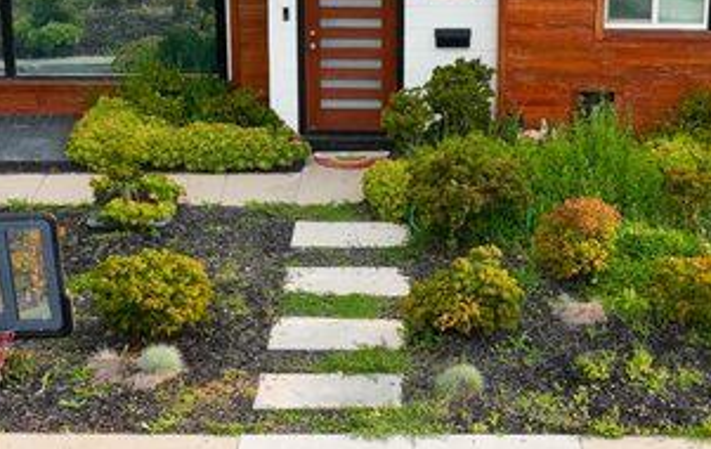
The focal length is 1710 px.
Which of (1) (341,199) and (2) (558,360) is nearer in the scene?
(2) (558,360)

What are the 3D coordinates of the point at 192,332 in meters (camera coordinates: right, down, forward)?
(-1.19, 0.78, 12.46)

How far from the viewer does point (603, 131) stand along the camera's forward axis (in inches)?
601

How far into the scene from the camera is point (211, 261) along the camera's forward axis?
14.1 m

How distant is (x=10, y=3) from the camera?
18.4 metres

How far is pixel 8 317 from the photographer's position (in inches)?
306

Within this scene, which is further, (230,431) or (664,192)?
(664,192)

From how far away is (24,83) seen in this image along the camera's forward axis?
18.6m

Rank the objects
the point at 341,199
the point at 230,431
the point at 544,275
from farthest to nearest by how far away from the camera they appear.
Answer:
the point at 341,199, the point at 544,275, the point at 230,431

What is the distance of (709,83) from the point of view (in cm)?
1686

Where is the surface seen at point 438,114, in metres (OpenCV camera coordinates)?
(0.80, -1.06, 16.49)

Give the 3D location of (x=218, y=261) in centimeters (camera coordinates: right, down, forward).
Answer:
(-113, 30, 1413)

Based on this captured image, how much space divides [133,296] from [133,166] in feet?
11.0

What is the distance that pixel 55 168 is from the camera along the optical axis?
1687 centimetres

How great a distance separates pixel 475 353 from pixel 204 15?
7.44 metres

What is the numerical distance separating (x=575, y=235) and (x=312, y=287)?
2.12m

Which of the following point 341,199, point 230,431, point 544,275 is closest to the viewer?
point 230,431

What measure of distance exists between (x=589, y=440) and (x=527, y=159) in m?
4.73

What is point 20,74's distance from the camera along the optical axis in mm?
18668

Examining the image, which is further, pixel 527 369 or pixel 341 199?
pixel 341 199

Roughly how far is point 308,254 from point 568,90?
12.8 feet

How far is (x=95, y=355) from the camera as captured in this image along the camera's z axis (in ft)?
40.1

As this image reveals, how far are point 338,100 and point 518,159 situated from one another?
3055 mm
